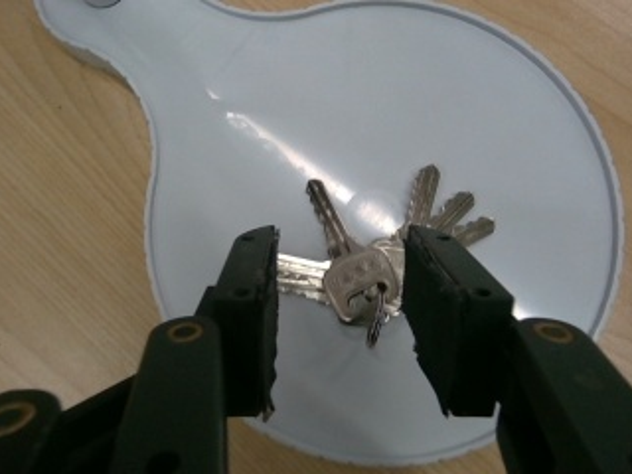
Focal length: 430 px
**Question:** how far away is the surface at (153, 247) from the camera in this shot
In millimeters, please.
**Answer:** Its depth is about 158mm.

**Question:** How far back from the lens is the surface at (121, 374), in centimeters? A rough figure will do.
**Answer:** The camera is 17cm from the surface at (121, 374).

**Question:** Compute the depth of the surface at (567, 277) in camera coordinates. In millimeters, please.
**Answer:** Its depth is about 150mm.

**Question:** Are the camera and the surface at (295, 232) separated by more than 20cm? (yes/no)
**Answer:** No

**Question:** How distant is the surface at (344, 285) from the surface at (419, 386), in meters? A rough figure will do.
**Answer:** Around 0.04m, point to point.

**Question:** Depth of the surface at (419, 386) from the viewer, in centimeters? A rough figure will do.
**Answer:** 15cm, roughly.

